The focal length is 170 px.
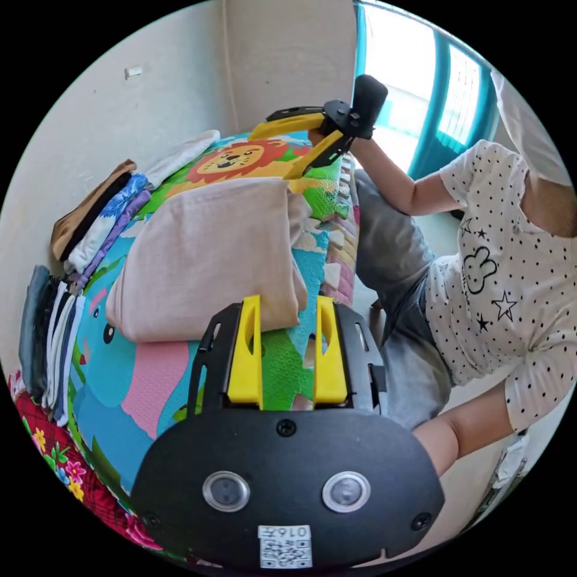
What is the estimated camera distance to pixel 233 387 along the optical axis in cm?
6.2

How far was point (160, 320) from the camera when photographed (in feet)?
0.610

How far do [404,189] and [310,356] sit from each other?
451 millimetres

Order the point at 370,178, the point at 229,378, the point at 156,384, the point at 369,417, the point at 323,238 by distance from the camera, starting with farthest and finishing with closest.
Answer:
the point at 370,178 → the point at 323,238 → the point at 156,384 → the point at 229,378 → the point at 369,417

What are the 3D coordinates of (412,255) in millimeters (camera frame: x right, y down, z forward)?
(339, -104, 387)

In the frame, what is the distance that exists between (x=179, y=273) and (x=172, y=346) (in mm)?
102

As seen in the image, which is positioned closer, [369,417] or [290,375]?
[369,417]

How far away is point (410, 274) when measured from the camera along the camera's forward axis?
404mm

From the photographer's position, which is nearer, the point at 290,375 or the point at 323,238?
the point at 290,375

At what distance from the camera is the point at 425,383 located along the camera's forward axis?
244mm

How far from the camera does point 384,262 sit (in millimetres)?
429

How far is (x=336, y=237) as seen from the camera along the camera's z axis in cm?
26.6

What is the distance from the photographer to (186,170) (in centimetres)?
46.3

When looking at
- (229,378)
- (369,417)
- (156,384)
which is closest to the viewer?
(369,417)

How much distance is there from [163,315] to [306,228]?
0.837 ft

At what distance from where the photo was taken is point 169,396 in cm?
16.4

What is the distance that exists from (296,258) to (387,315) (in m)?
0.411

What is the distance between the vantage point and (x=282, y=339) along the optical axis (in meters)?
0.199

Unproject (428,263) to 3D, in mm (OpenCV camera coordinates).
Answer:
(405, -85, 386)

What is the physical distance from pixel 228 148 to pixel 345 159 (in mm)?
476

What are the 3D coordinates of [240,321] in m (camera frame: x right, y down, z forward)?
(-0.029, 0.017, 0.095)

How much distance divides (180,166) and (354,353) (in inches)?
31.52

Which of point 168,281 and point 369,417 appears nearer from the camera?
point 369,417
